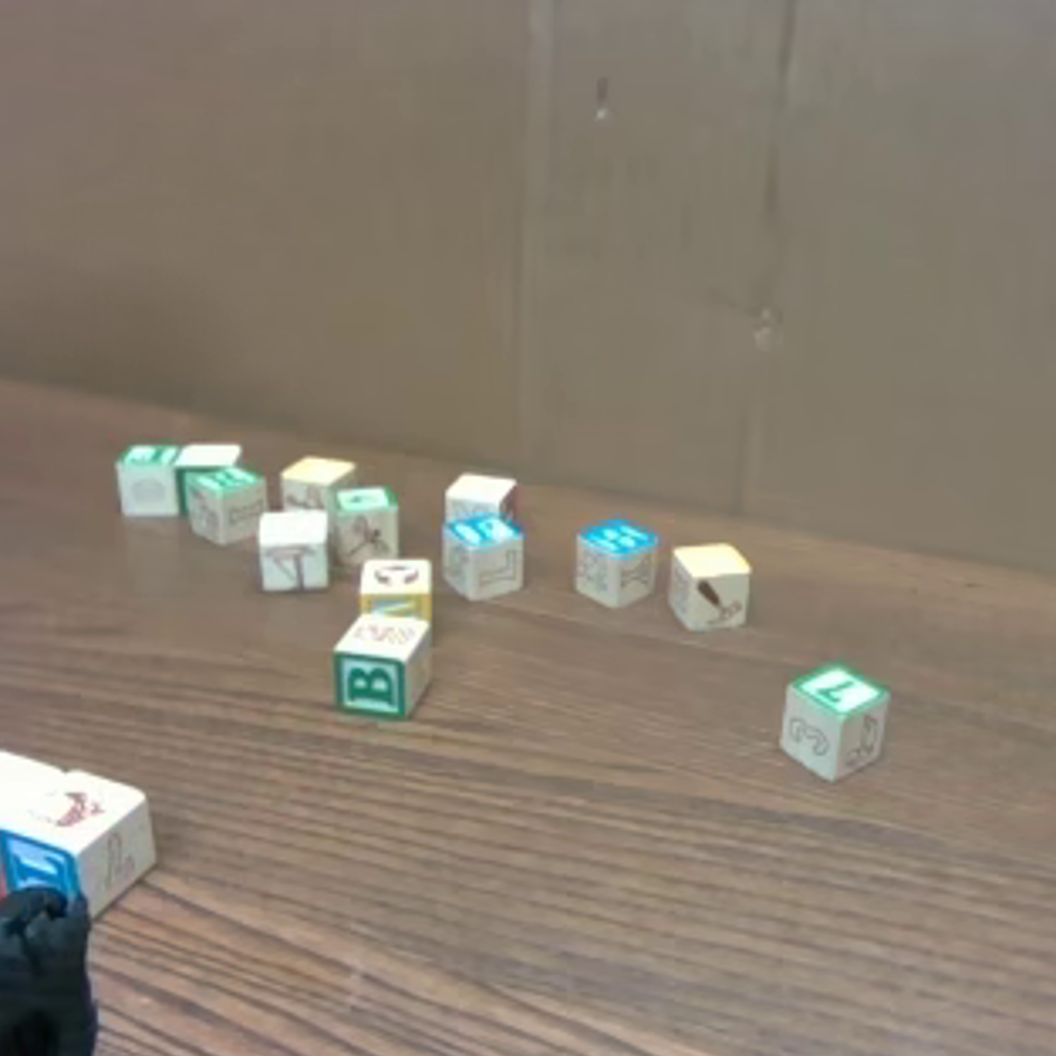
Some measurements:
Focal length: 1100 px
Width of the small cube @ (835, 703) greater than 5 cm?
no
Out of the small cube @ (835, 703) and the wooden cube @ (710, 568), which is closer in?
the small cube
